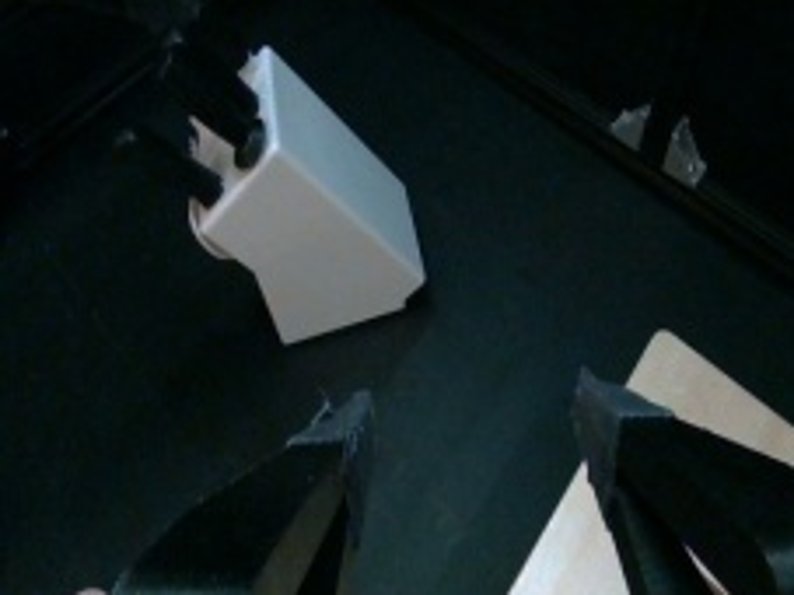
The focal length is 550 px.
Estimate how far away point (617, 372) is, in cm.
33.8
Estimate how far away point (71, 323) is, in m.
0.373
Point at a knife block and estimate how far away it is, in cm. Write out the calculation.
Pixel: (327, 236)
Edges: (243, 261), (363, 149)
Apparent size = sqrt((363 - 243)^2 + (261 - 149)^2) = 164 px
Physical size ≈ 9.4 cm
Distance from the camera = focal length * physical size / apparent size = 550 * 9.4 / 164 = 31.5 cm
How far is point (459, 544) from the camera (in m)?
0.299
